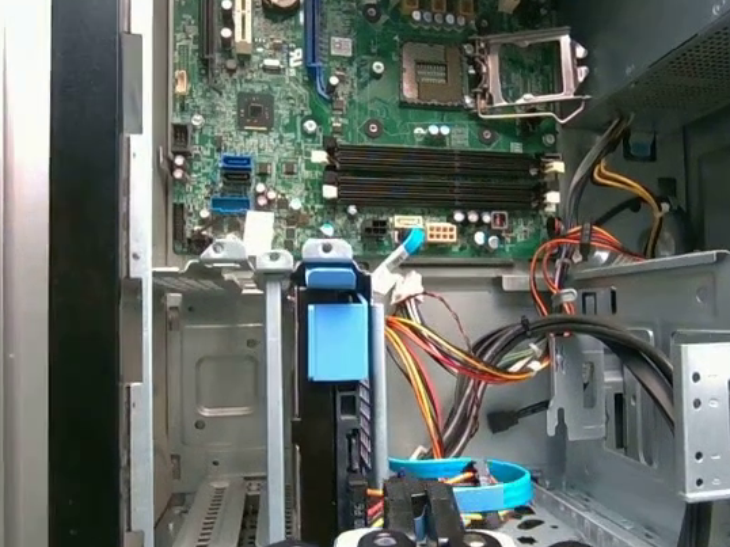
Which is farther from the spot the photo was taken from, point (185, 527) or point (375, 330)?
[a] point (185, 527)
[b] point (375, 330)
a

At what distance from the camera does point (432, 136) appear?
[a] 340 millimetres
[b] 160 millimetres
a

camera distance: point (71, 388) less than point (584, 525)?
[a] Yes
[b] No
a

Distance of point (661, 213) from the lens?
[a] 143 millimetres
[b] 313 millimetres
[c] 65 millimetres
b

Distance of point (425, 293) from the lens?
[a] 671 millimetres
[b] 313 millimetres
b

